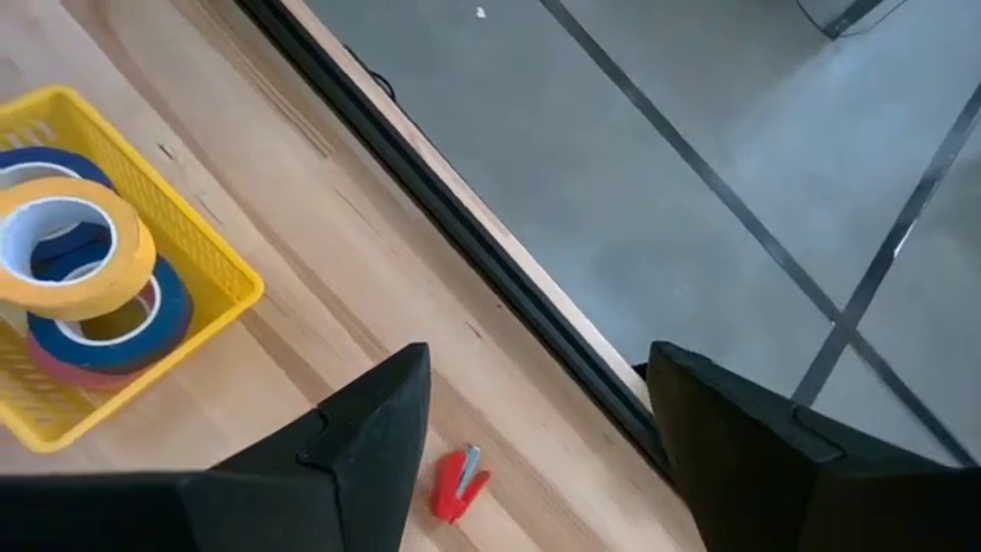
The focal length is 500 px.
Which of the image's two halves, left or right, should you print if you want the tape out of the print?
Right
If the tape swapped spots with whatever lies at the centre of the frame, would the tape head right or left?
Right
